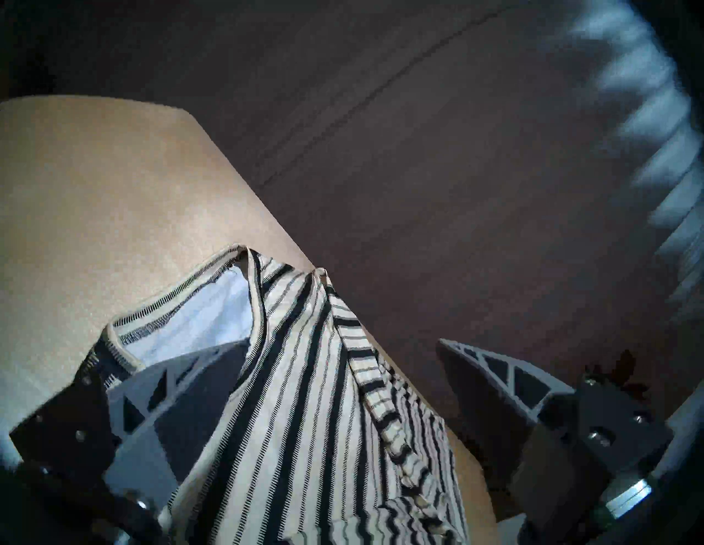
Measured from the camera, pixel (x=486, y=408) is 7.7 centimeters away.
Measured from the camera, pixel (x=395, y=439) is 36.9 centimeters away.
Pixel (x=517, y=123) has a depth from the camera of 73.0 centimeters.
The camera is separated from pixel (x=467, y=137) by 77.1 centimeters.
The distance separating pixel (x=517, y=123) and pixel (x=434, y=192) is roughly 32.9 centimeters.
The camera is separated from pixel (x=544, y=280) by 85.6 centimeters.
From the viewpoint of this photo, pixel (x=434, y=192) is 83.6 centimeters away.
